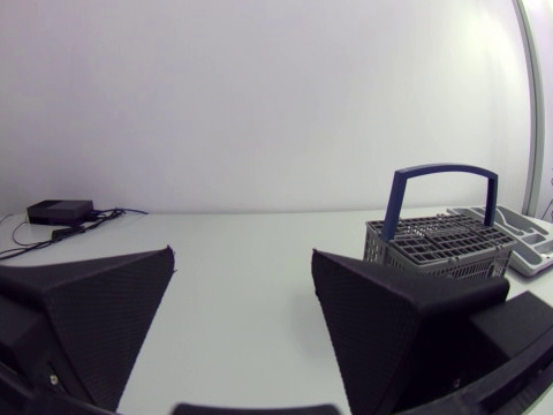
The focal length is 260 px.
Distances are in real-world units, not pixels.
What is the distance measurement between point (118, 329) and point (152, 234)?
623 mm

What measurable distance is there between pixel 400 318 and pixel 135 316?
0.075 meters

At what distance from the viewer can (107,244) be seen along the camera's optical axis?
0.535 m

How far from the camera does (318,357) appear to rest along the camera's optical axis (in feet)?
0.893

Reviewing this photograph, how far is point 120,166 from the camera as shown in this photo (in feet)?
2.383

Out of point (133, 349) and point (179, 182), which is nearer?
point (133, 349)

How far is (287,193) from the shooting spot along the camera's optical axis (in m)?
0.810

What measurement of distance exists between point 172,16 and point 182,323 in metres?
0.828

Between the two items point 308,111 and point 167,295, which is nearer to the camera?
point 167,295

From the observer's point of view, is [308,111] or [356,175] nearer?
[308,111]

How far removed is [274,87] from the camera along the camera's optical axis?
712 mm

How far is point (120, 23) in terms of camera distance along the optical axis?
58.2 centimetres

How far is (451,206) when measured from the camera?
87.9 cm

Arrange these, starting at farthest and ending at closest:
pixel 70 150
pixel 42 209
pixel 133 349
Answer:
pixel 70 150
pixel 42 209
pixel 133 349

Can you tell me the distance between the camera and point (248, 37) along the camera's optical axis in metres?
0.656

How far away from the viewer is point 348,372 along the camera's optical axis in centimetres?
6.8

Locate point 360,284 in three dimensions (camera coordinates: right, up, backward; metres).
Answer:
(0.022, -0.020, -0.065)

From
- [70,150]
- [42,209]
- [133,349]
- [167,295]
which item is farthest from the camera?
[70,150]

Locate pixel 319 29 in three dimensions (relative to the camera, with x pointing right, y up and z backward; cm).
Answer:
(14.7, 54.7, -66.8)

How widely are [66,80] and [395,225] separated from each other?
40.86 inches

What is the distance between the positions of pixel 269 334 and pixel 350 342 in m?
0.278

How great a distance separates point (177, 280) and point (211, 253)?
0.398ft

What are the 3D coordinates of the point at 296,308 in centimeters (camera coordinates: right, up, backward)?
(3.2, -15.1, -37.0)
